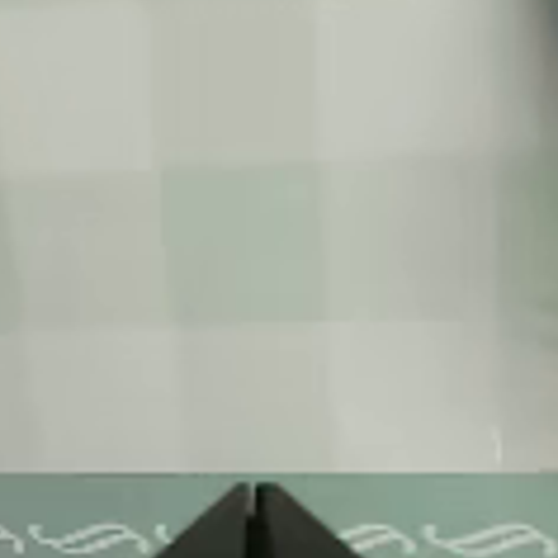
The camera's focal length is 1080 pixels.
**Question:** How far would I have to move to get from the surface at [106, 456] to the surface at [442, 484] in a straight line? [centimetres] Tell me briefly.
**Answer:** Close to 9.2 cm.

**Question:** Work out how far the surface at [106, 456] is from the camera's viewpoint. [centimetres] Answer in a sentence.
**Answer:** I'd say 29.9 cm.

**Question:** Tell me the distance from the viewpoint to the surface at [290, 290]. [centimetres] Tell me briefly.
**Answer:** Roughly 28.0 cm from the viewpoint.

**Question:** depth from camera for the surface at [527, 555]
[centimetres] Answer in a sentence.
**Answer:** The camera is 28.5 cm from the surface at [527, 555].

